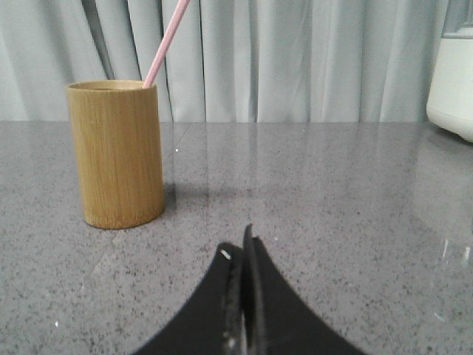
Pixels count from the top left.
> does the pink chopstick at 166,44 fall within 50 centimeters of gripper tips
Yes.
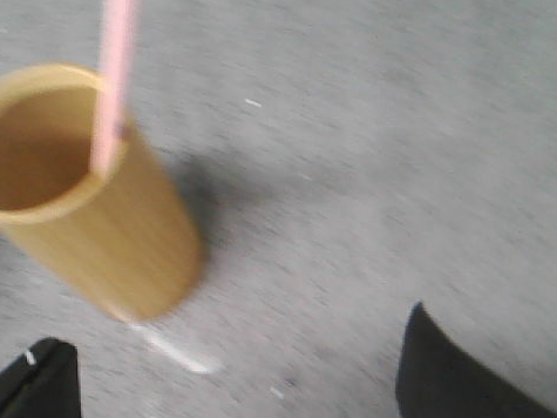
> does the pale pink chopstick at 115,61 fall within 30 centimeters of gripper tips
Yes.
